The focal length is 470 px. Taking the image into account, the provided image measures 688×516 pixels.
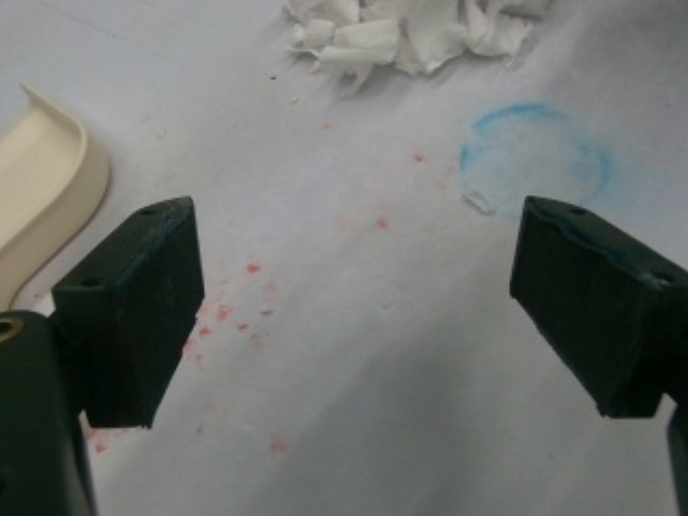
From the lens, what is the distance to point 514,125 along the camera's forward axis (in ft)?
0.537

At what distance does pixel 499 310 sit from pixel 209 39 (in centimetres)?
20.0

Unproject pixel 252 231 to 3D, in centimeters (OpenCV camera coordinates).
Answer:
(-3.3, -1.0, 16.7)

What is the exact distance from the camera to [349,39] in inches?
7.76

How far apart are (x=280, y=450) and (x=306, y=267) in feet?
0.186

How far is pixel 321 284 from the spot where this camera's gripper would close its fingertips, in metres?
0.045

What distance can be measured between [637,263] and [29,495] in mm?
87

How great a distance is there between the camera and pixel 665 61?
162mm

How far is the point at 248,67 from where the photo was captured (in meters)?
0.218

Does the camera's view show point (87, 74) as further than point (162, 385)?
Yes

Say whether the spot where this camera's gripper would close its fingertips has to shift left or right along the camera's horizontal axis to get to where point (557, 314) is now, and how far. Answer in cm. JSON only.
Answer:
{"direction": "right", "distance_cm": 3.9}

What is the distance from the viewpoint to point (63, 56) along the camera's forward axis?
0.875 feet

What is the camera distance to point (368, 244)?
0.503 ft

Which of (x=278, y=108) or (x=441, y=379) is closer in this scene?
(x=441, y=379)

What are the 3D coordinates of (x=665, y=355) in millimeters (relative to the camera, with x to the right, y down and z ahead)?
(50, 15, 73)

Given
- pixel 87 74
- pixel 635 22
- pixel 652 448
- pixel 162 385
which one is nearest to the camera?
pixel 162 385

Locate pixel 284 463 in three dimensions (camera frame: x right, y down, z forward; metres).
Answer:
(-0.016, 0.055, 0.125)

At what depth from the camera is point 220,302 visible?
0.156m

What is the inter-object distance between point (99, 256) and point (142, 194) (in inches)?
4.67

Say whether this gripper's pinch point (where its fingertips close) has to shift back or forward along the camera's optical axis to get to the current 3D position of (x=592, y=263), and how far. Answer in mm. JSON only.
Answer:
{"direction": "back", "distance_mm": 27}

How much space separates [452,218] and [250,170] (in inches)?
3.20

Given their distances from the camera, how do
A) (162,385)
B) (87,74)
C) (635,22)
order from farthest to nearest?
(87,74)
(635,22)
(162,385)

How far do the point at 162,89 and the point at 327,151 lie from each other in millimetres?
104

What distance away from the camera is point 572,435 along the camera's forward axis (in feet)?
0.372

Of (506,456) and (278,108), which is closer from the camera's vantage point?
(506,456)

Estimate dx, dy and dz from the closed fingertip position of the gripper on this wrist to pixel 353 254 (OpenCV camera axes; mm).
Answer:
(1, 3, 45)

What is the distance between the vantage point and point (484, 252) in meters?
0.142
